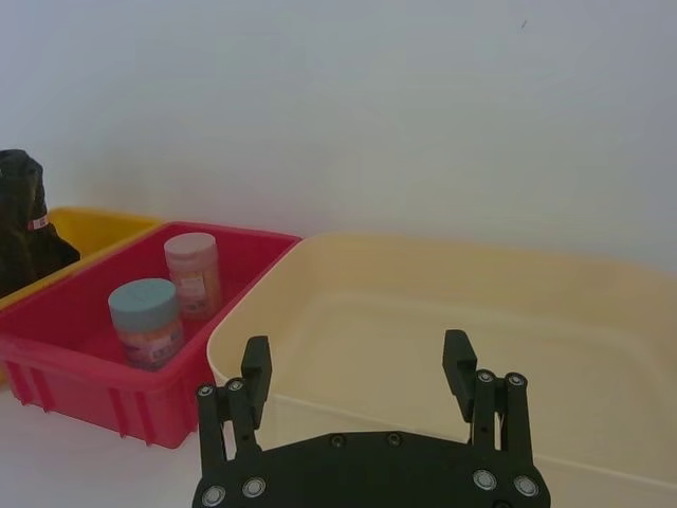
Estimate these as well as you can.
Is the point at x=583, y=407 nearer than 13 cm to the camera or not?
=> nope
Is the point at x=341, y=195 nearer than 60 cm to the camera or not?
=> yep
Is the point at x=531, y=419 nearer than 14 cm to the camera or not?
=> nope
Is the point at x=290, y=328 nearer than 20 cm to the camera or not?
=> nope
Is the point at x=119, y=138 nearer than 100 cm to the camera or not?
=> yep
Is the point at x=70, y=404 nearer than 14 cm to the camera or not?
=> nope
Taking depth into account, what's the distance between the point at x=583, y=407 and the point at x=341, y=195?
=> ~30.1 cm
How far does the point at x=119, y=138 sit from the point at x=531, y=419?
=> ~53.3 cm
